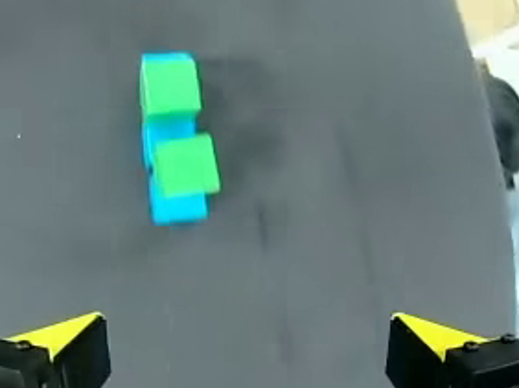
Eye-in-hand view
**Question:** Judging by the image, how wide do you think the green cube @ (183, 160) is in cm? Roughly is fine.
**Answer:** 3

